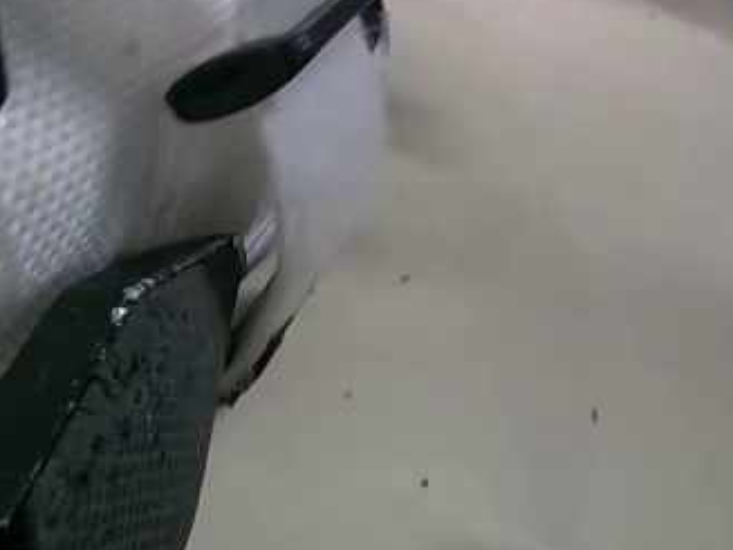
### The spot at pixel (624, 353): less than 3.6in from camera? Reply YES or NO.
NO.

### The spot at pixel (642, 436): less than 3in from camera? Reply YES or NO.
NO.

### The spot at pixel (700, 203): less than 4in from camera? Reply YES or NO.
NO.

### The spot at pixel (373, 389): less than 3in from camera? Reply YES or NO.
NO.

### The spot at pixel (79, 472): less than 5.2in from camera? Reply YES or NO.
YES.

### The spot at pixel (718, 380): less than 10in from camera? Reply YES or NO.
YES.

